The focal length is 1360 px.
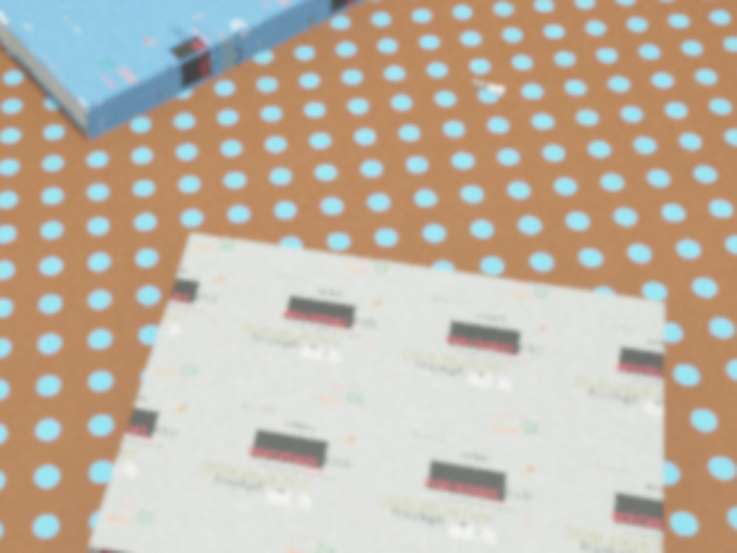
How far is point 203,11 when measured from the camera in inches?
31.13

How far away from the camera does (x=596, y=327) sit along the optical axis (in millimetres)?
652

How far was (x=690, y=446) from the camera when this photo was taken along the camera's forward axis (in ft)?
2.110

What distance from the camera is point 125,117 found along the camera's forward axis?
0.761m
